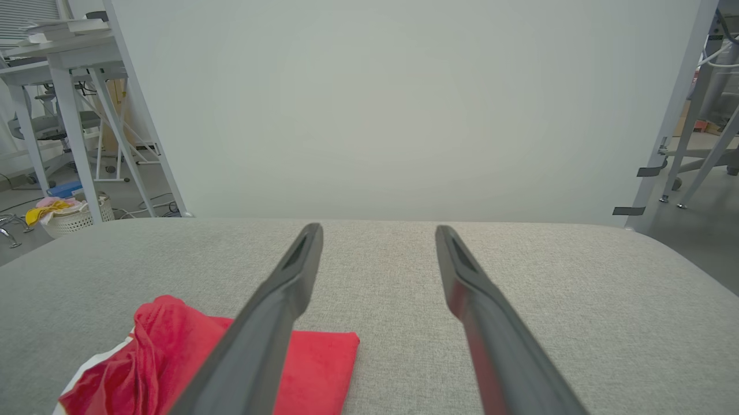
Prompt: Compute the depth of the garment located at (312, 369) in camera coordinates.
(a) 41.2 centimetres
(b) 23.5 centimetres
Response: (b) 23.5 centimetres

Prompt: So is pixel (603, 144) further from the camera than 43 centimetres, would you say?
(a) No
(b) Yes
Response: (b) Yes

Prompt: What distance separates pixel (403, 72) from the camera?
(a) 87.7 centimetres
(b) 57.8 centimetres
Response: (b) 57.8 centimetres

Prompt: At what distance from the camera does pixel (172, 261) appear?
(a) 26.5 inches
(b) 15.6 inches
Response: (b) 15.6 inches

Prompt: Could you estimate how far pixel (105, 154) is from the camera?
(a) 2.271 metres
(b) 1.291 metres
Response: (a) 2.271 metres

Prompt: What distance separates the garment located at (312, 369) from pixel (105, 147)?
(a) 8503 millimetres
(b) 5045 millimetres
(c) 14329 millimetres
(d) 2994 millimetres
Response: (d) 2994 millimetres

